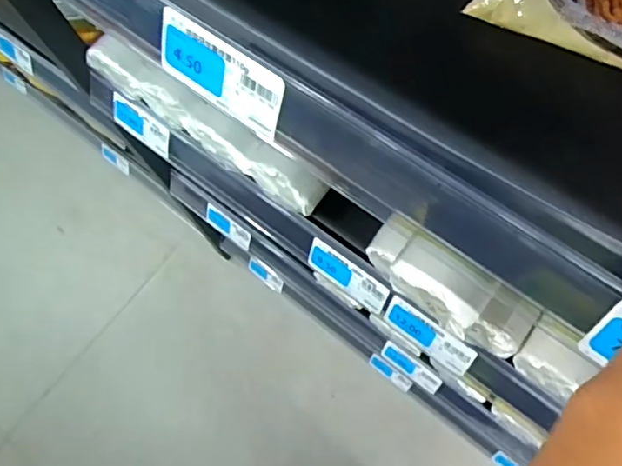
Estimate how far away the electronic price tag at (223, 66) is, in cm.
28.3
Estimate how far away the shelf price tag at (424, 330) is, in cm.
46.7
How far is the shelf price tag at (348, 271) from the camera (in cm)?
48.8
